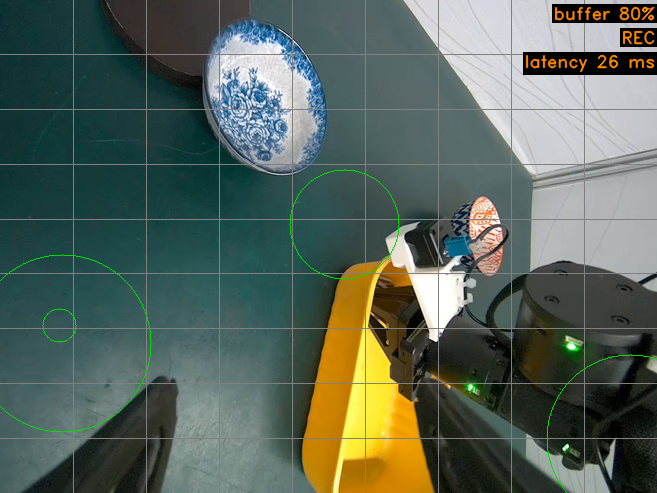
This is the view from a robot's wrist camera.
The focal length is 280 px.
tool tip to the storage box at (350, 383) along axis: 9.7 cm
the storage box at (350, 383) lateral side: right
